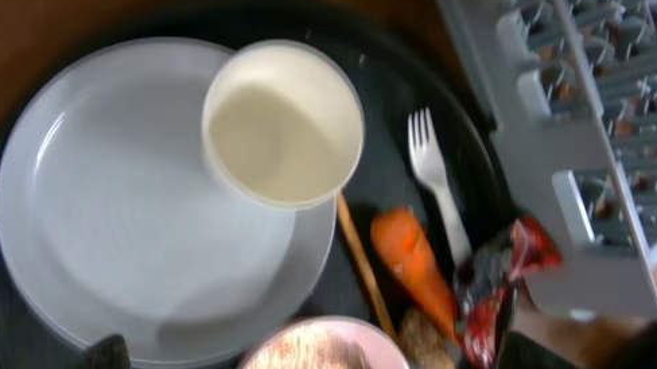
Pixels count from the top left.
Forward distance along the approach axis, fingertips to the bowl at x=282, y=105? (in cm) Number only.
17.0
How far should I advance the hand so its fingertips are level with the black tray at x=3, y=350? (in cm) Number only.
10.5
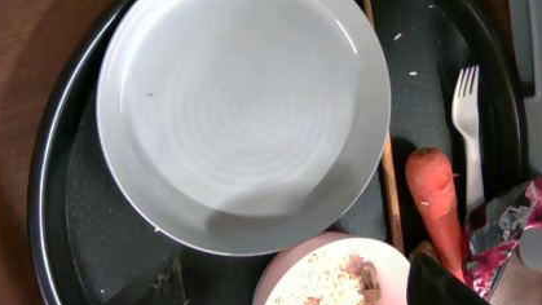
Forward distance along the approach axis, fingertips to the bowl at x=243, y=84? (in cm) Number only.
18.5
How far should I advance the hand so its fingertips are level with the black tray at x=95, y=243? (in cm) Number only.
12.3
